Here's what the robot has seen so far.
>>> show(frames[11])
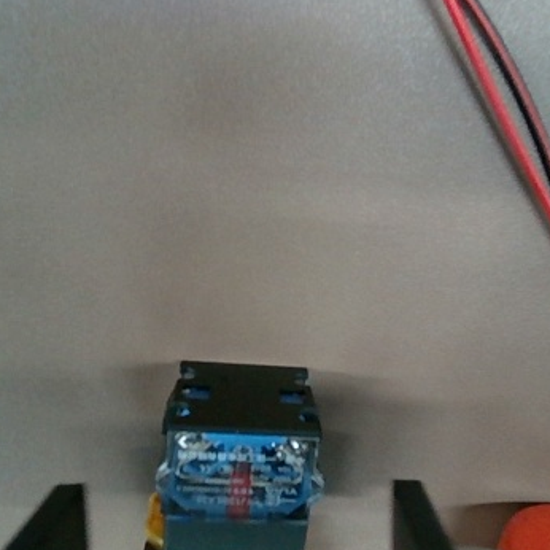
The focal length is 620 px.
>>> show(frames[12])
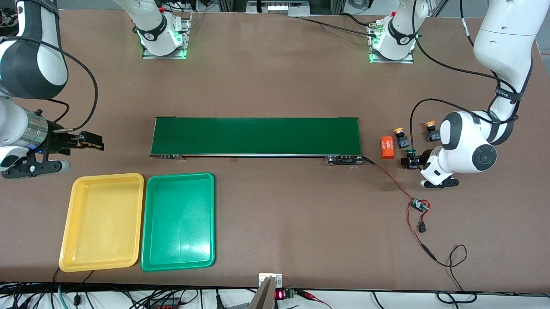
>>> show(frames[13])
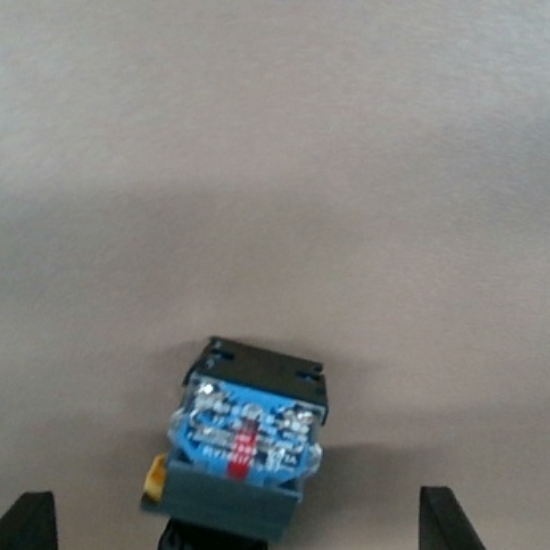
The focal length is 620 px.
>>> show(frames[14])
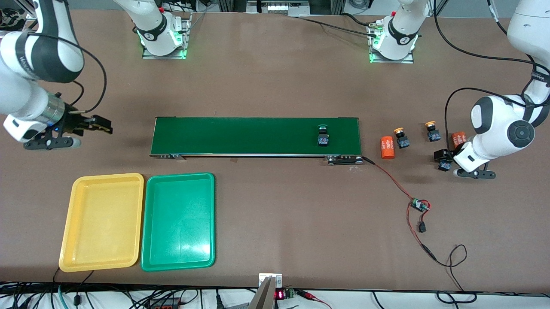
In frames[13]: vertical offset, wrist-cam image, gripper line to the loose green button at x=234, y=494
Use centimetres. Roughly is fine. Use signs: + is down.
-1
